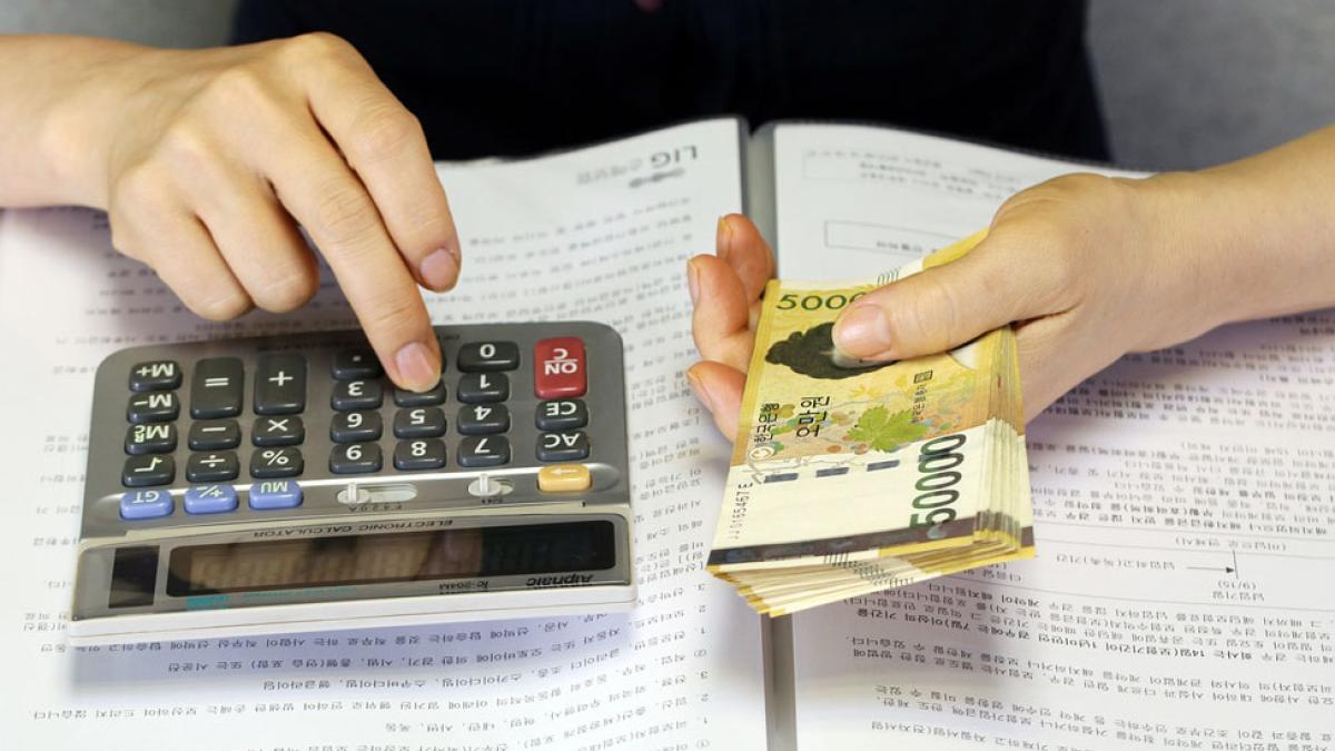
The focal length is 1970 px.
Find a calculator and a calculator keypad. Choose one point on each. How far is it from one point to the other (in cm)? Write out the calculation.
Calculator: pixel (353, 486), depth ≈ 49.8 cm
Calculator keypad: pixel (352, 425), depth ≈ 50.8 cm
Gap in the image plane ≈ 1.5 cm
Depth gap = 50.8 - 49.8 = 1.0 cm
Total distance = √(gap in the image plane² + depth gap²) = √(1.5² + 1.0²) = 1.8 cm
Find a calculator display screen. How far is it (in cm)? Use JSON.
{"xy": [392, 556], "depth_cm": 48.1}
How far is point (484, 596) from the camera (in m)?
0.472
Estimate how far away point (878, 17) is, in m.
0.631
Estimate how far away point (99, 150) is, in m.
0.544
